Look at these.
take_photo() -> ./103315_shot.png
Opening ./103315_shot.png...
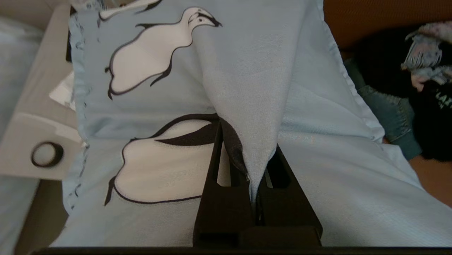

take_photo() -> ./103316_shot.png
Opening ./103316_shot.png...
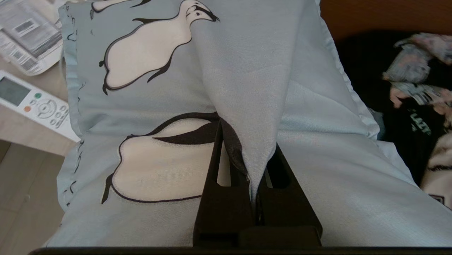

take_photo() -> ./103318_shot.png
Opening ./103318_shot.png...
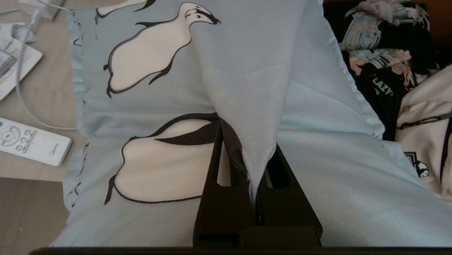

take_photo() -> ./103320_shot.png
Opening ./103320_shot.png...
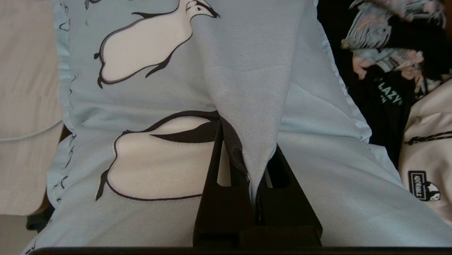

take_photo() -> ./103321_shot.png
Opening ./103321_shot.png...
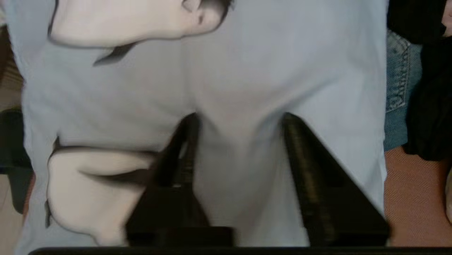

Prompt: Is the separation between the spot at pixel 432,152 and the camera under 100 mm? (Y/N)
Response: N

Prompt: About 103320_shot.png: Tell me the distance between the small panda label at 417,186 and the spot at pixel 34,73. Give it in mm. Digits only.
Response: 617

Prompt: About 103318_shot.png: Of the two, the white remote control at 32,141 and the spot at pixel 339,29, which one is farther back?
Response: spot at pixel 339,29

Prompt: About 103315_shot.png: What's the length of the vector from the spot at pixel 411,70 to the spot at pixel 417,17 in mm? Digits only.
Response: 105

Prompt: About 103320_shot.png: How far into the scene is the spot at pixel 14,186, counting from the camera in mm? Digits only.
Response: 302

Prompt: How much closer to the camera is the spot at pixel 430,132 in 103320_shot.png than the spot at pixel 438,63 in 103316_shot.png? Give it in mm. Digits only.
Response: 69

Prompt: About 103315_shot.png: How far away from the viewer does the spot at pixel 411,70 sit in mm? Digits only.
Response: 495

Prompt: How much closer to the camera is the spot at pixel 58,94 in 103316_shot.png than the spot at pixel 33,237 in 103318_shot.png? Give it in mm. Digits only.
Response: 359

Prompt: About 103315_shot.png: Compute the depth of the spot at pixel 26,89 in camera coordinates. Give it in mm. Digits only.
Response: 558

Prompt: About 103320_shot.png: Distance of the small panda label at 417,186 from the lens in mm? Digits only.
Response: 361

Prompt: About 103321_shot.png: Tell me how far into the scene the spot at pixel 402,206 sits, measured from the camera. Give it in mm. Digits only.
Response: 344

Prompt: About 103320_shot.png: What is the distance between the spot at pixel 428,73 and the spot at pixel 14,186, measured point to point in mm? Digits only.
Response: 651

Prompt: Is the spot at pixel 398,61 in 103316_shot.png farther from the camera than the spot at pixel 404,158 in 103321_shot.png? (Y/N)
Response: Y

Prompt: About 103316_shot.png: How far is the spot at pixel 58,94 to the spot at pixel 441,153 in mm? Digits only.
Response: 709

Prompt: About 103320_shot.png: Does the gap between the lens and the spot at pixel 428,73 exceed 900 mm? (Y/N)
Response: N

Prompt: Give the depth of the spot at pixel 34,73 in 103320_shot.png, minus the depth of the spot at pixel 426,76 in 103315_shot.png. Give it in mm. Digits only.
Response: -154

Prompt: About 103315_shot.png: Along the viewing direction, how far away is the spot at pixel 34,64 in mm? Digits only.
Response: 570

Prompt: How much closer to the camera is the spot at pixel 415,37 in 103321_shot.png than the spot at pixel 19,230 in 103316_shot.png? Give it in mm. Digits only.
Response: 486

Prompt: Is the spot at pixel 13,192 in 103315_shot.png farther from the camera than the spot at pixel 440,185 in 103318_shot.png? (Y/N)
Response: Y

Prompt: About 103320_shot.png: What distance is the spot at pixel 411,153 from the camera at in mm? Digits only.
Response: 365

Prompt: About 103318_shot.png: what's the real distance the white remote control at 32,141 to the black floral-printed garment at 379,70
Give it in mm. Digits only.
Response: 648

